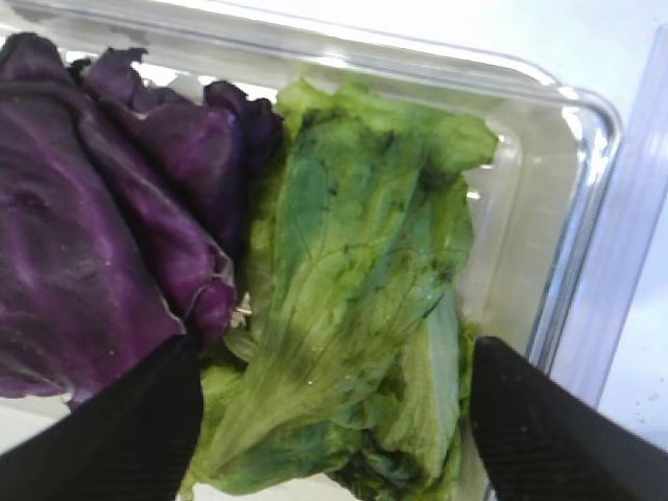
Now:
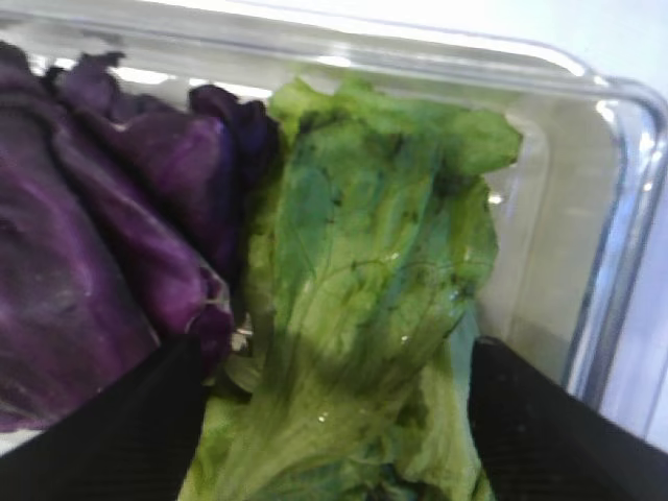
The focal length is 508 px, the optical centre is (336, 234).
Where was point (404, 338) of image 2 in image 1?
[388, 316]
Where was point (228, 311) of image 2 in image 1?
[231, 285]
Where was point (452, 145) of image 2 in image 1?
[436, 144]
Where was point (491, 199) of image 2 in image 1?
[469, 195]
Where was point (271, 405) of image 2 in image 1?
[266, 370]
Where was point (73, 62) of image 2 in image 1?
[98, 55]
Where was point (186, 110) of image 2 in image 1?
[201, 103]
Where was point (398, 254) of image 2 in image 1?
[385, 238]
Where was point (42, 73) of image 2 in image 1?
[69, 64]
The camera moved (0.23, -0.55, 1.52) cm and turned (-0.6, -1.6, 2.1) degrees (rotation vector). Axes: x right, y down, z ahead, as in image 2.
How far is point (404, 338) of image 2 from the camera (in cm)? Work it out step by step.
Same point in image 1: (388, 316)
Lens distortion: small
Corrected for the turn = (388, 316) rotated by (0.6, 1.6, -2.1) degrees = (405, 309)
Parallax in y = 309 - 338 = -29 px
Pixels from centre = 309 - 234 = 75 px
Depth = (focal length · move down - pixels from centre · move ahead) / parallax = (508 · (-0.55) - 75 · 1.52) / (-29) = (-279.4 - 114) / (-29) = -393.4 / (-29) = 13.6 cm
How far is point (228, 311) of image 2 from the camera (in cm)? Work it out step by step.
Same point in image 1: (231, 285)
Lens distortion: small
Corrected for the turn = (231, 285) rotated by (0.6, 1.6, -2.1) degrees = (248, 283)
Parallax in y = 283 - 311 = -28 px
Pixels from centre = 283 - 234 = 49 px
Depth = (focal length · move down - pixels from centre · move ahead) / parallax = (508 · (-0.55) - 49 · 1.52) / (-28) = (-279.4 - 74.48) / (-28) = -353.88 / (-28) = 12.6 cm
